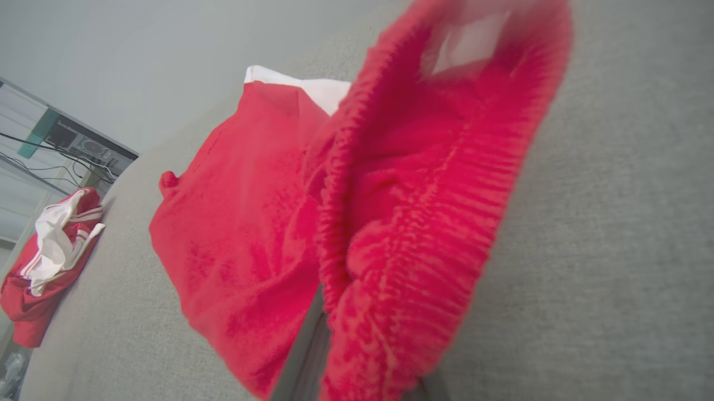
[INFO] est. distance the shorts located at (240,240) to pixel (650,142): 19 cm
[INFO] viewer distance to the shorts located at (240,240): 15 cm
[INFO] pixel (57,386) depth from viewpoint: 26 cm
